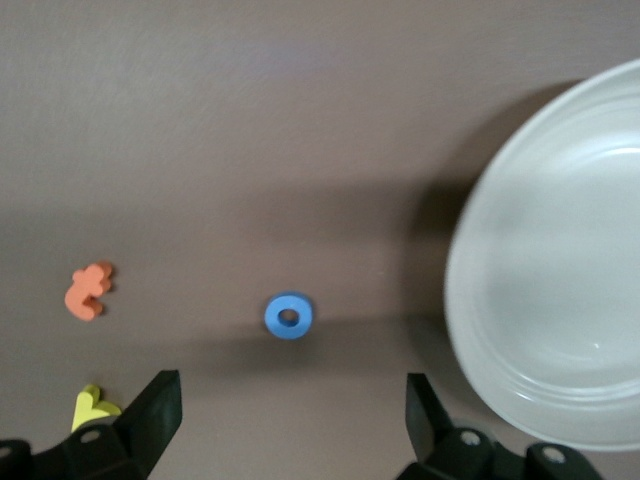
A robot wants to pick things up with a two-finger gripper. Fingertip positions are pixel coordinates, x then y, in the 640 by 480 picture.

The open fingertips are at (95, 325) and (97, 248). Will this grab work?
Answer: Yes

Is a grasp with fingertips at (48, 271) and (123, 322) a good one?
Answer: Yes

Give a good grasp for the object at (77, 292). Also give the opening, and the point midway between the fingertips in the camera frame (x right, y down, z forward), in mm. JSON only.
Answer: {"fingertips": [[56, 272], [129, 301]], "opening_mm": 39, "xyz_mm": [-120, 24, 201]}

